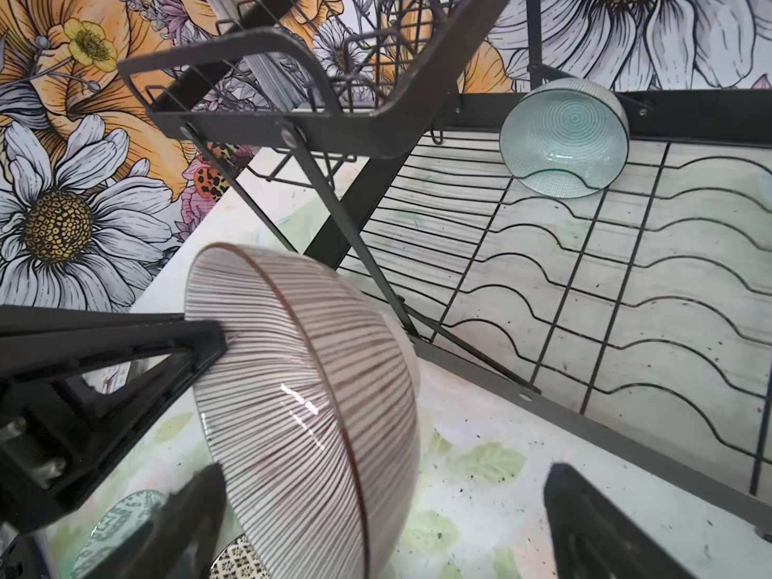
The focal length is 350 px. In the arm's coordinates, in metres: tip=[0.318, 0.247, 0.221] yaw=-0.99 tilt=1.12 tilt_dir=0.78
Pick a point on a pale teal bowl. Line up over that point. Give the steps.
Pale teal bowl: pixel (565, 132)
Going straight down, the gripper lands at: (382, 484)
Offset right in the picture ≈ 0.130 m
Offset up in the picture ≈ 0.296 m
Picture right, in the arm's axes = (cos(yaw), sin(yaw)) = (cos(-0.99), sin(-0.99)) = (0.549, -0.836)
Picture up, in the arm's axes = (-sin(yaw), cos(yaw)) = (0.836, 0.549)
Move = offset right * picture right + offset up * picture up = 0.130 * (0.549, -0.836) + 0.296 * (0.836, 0.549) = (0.319, 0.054) m
Target = tip + move = (0.318, 0.247) + (0.319, 0.054) = (0.637, 0.301) m
Distance to move = sqrt(0.319^2 + 0.054^2) = 0.324 m
Already lined up (within 0.02 m)? 0.324 >= 0.02, so no
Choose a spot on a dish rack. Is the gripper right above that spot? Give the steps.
Dish rack: pixel (681, 292)
Going straight down, the gripper lands at: (382, 484)
Offset right in the picture ≈ 0.166 m
Offset up in the picture ≈ 0.133 m
Picture right, in the arm's axes = (cos(yaw), sin(yaw)) = (cos(-0.99), sin(-0.99)) = (0.549, -0.836)
Picture up, in the arm's axes = (-sin(yaw), cos(yaw)) = (0.836, 0.549)
Move = offset right * picture right + offset up * picture up = 0.166 * (0.549, -0.836) + 0.133 * (0.836, 0.549) = (0.202, -0.066) m
Target = tip + move = (0.318, 0.247) + (0.202, -0.066) = (0.520, 0.181) m
Distance to move = sqrt(0.202^2 + (-0.066)^2) = 0.213 m
Lined up (within 0.02 m)? 0.213 >= 0.02, so no
